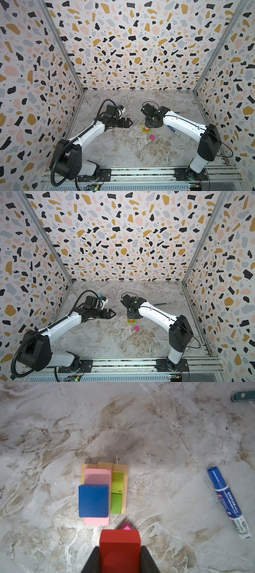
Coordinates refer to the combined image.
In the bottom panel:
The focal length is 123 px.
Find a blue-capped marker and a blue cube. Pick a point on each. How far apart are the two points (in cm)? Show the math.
Blue-capped marker: pixel (227, 501), depth ≈ 19.9 cm
Blue cube: pixel (94, 500), depth ≈ 12.1 cm
Offset in the image plane ≈ 20.0 cm
Depth offset = 19.9 - 12.1 = 7.8 cm
Total distance = √(offset in the image plane² + depth offset²) = √(20.0² + 7.8²) = 21.5 cm
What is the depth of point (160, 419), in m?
0.199
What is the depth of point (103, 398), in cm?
19.4
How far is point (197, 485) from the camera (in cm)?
21.3
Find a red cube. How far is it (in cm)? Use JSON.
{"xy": [119, 557], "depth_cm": 8.6}
